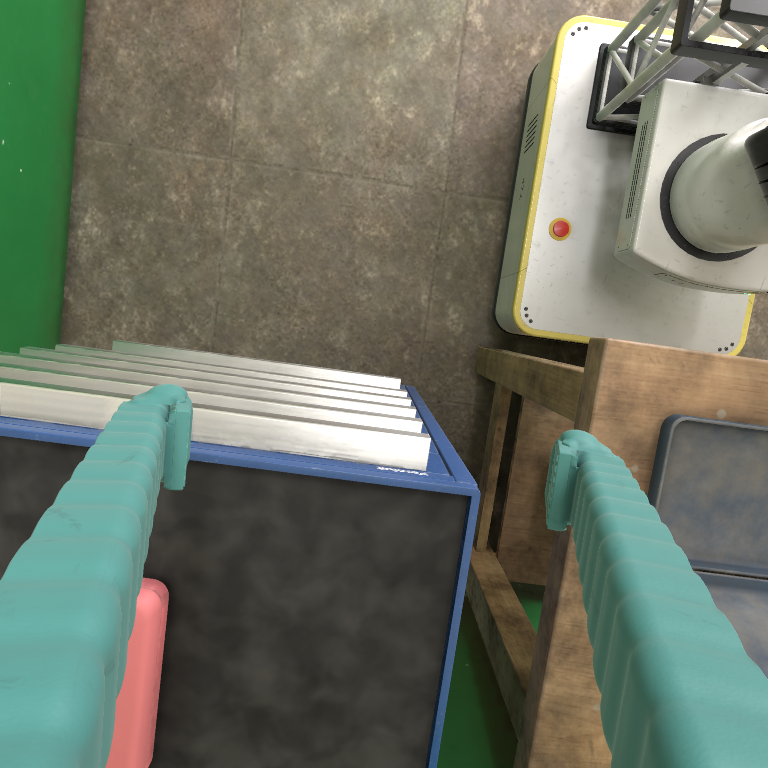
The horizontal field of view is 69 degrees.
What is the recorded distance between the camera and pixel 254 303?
146.4cm

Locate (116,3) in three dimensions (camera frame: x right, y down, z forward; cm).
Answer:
(-65.5, -93.1, 137.6)

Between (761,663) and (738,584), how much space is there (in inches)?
3.88

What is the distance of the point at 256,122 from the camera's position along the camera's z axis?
141.4 centimetres

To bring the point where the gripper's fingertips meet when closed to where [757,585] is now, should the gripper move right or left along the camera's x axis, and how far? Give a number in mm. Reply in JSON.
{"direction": "right", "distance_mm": 416}

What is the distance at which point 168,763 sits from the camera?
0.57m

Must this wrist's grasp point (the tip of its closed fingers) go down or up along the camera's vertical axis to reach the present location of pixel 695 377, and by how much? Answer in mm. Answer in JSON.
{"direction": "up", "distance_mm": 43}

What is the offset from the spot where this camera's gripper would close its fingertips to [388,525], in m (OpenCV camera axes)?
(0.011, 0.101, 0.244)

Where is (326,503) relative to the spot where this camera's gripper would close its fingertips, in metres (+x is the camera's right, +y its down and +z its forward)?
(-0.049, 0.079, 0.240)

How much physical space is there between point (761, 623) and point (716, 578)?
55 mm

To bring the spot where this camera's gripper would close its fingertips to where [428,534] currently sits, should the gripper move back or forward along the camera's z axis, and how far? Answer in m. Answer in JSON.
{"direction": "forward", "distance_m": 0.246}

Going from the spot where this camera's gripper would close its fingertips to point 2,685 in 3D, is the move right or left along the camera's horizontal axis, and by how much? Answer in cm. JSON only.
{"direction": "left", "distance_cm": 4.4}

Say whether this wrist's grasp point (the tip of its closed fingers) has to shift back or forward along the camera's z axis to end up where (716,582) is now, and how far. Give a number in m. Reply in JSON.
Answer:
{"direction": "forward", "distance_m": 0.314}

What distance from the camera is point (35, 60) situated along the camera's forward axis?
47.89 inches

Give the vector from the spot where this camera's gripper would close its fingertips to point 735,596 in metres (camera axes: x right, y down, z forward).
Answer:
(0.388, 0.195, 0.309)

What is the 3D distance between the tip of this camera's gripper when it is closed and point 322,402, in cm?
45.6

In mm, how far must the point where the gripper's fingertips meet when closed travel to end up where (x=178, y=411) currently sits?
101

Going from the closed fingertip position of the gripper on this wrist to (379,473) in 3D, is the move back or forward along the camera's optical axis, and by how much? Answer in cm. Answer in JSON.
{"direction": "forward", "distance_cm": 23.8}

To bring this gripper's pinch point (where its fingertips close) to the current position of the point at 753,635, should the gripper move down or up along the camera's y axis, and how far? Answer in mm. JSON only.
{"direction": "down", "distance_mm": 216}

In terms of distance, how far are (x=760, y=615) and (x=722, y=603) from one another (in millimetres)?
37
